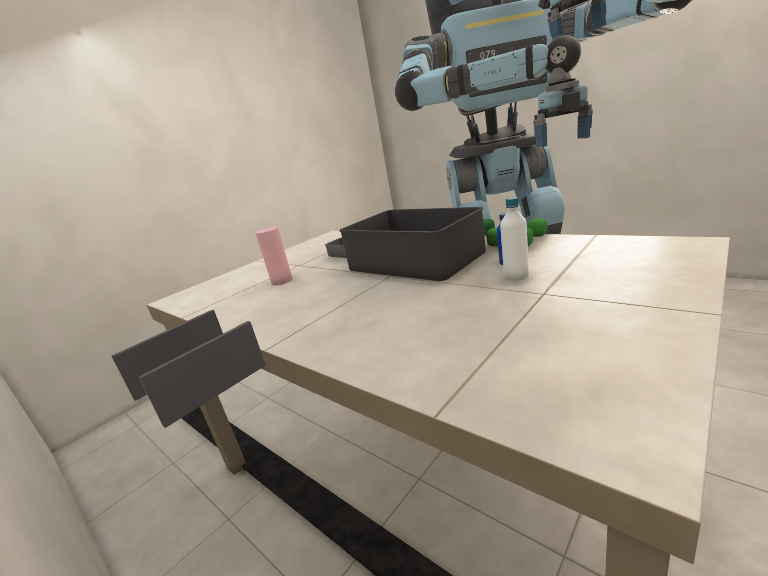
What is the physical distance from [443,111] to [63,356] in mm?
2979

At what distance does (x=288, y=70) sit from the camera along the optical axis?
2.708 meters

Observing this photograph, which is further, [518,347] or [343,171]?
[343,171]

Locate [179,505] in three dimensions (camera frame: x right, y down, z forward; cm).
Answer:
(-79.4, 84.5, 148.7)

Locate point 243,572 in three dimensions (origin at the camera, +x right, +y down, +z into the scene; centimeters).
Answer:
(-43.9, 88.9, 119.7)

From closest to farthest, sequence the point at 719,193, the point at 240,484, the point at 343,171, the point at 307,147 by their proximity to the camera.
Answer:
the point at 240,484 < the point at 719,193 < the point at 307,147 < the point at 343,171

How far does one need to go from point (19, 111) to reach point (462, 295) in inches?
84.66

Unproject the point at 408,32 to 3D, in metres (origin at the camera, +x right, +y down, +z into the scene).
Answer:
(0.193, -2.014, 3.019)

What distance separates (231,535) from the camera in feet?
4.346

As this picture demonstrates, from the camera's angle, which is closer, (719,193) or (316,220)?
(719,193)

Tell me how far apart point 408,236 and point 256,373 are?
5.418ft

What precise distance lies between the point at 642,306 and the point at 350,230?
30.72 inches

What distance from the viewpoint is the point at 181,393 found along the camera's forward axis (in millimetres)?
649

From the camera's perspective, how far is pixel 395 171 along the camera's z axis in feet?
11.906

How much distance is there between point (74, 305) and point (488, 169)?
6.944 feet

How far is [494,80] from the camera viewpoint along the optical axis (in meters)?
0.925

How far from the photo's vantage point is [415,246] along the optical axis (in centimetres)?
104.0

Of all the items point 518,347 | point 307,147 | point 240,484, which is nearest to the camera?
point 518,347

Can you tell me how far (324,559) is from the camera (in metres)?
1.188

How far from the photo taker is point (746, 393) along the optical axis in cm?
148.9

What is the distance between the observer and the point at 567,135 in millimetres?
2594

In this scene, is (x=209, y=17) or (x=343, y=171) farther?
(x=343, y=171)

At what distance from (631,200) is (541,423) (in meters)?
2.556
